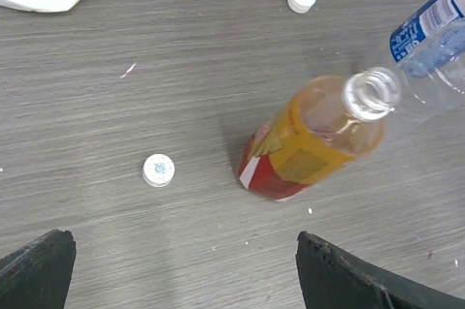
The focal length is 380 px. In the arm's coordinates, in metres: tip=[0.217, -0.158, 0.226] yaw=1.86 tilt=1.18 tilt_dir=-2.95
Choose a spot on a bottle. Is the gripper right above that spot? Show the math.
Bottle: pixel (330, 126)
Spot straight below the gripper: (136, 281)
Error right in the image ~ 0.113 m
Error up in the image ~ 0.093 m
Image right, in the arm's axes = (cos(yaw), sin(yaw)) = (cos(1.86), sin(1.86)) = (-0.285, 0.958)
Image up, in the arm's axes = (-sin(yaw), cos(yaw)) = (-0.958, -0.285)
Move = error right * image right + error up * image up = 0.113 * (-0.285, 0.958) + 0.093 * (-0.958, -0.285) = (-0.121, 0.082) m
New position = tip + move = (0.217, -0.158) + (-0.121, 0.082) = (0.096, -0.076) m
Distance to move = sqrt((-0.121)**2 + 0.082**2) = 0.146 m
Lined up (within 0.02 m)? 0.146 >= 0.02, so no
